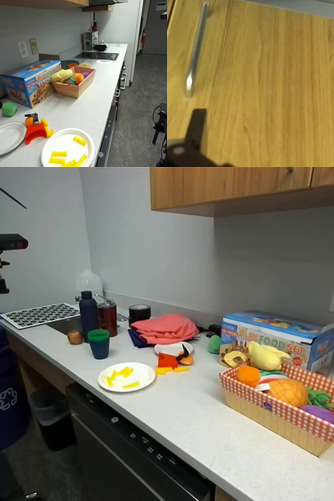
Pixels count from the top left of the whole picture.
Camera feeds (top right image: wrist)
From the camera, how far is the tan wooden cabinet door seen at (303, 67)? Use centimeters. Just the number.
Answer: 34.3
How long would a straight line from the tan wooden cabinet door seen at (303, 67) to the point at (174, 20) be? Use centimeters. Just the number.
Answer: 15.1
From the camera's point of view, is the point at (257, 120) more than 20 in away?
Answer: No.
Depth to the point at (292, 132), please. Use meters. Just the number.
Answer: 0.305
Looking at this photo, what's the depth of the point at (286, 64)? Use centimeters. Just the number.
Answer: 34.1
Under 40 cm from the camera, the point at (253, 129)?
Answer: Yes.
